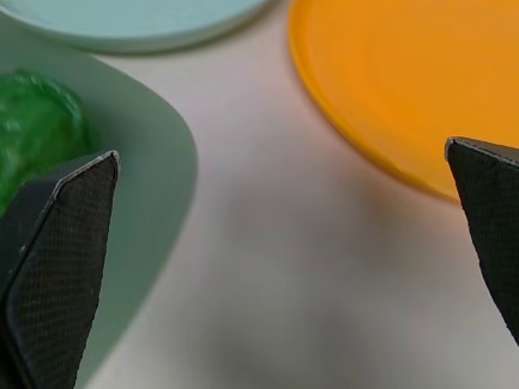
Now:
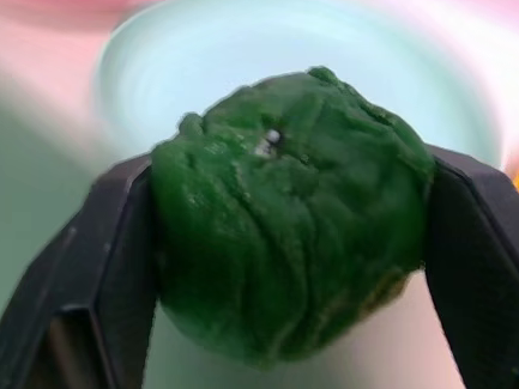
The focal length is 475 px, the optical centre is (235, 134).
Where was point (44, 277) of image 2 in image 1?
on the gripper
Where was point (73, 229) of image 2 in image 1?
on the gripper
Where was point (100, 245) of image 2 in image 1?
on the gripper
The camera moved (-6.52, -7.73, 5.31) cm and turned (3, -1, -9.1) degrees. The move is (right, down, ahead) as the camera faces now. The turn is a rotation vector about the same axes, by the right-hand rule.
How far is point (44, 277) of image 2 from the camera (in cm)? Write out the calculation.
In image 1: it moves with the camera, so can't triangulate
Estimated depth ≈ 6.3 cm
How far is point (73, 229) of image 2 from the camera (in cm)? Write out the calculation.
In image 1: it moves with the camera, so can't triangulate
Estimated depth ≈ 6.9 cm
